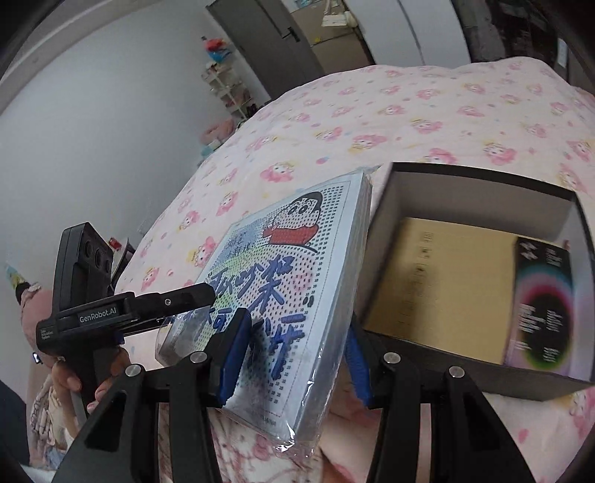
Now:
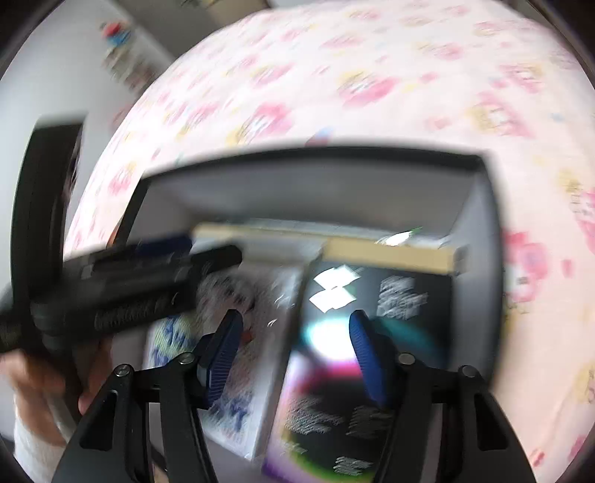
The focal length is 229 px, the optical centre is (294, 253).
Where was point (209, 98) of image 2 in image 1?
[372, 129]
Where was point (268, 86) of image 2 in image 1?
[431, 135]
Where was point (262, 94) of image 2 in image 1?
[430, 140]
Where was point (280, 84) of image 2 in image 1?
[441, 136]
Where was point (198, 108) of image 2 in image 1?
[363, 135]
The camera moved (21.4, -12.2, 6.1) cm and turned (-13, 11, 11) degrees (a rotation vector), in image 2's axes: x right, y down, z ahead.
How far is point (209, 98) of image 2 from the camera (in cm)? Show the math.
Same point in image 1: (372, 129)
Lens distortion: too large to triangulate
Depth by eye ≈ 38.0 cm
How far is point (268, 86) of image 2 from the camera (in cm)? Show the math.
Same point in image 1: (431, 135)
Lens distortion: too large to triangulate
Depth by eye ≈ 30.8 cm
